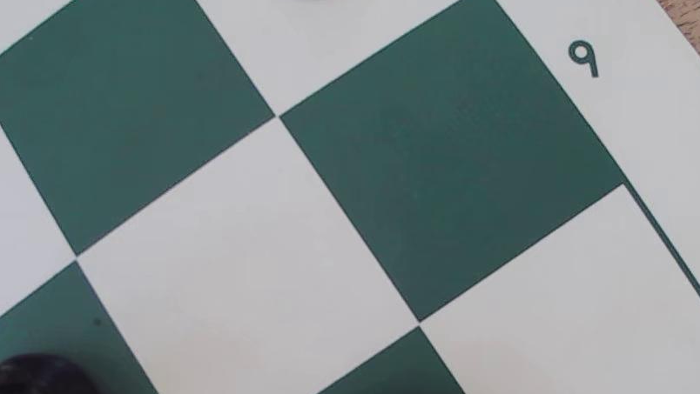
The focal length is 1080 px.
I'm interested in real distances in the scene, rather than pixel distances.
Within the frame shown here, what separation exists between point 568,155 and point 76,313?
7.6 cm

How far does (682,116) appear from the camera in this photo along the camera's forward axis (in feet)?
0.503

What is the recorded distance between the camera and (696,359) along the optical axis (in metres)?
0.147

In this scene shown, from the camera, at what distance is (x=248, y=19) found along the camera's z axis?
161 millimetres

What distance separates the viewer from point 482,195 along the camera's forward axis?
0.154 m

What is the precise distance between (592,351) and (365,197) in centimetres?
3.9

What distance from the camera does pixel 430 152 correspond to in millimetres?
155

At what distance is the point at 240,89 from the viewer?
6.27 inches

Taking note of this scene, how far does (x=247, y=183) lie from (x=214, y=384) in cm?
3.0

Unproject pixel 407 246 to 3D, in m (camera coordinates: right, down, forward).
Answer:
(0.008, 0.007, 0.153)

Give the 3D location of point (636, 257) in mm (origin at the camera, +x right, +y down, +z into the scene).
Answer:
(41, 8, 150)

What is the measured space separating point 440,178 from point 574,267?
23 mm

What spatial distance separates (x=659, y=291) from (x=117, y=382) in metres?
0.080

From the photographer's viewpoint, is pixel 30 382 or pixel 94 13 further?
pixel 94 13

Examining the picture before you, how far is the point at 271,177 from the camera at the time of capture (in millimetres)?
156

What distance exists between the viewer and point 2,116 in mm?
162

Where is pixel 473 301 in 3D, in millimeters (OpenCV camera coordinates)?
(17, 15, 151)

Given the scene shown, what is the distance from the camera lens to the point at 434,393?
14.9cm
